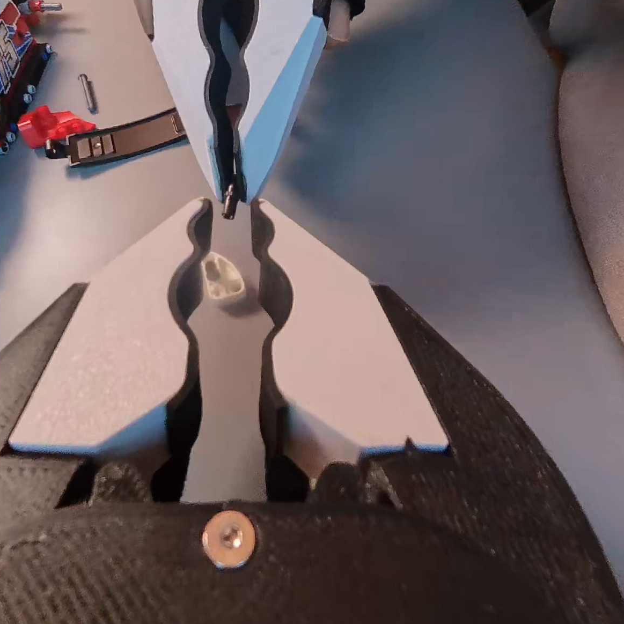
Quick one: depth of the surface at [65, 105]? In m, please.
Its depth is about 0.223 m.
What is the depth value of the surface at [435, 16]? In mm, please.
Estimated at 255 mm.
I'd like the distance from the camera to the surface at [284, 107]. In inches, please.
Depth: 5.4 in.
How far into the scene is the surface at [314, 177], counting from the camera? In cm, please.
I'd say 20.9 cm.
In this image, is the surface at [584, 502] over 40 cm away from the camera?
no
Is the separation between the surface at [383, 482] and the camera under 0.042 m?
no
